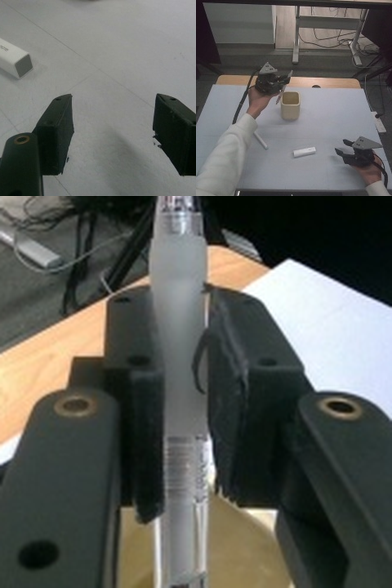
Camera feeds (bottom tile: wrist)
Comparing the spot at <107, 452> and the translucent white pen near <178, 345>, the more distant object is the translucent white pen near <178, 345>.
By my estimate, the spot at <142, 438> is 3 in from the camera.
By my estimate, the spot at <76, 272> is 64 in from the camera.
Between the spot at <362, 357> and the spot at <48, 470>, the one that comes first in depth is the spot at <48, 470>.
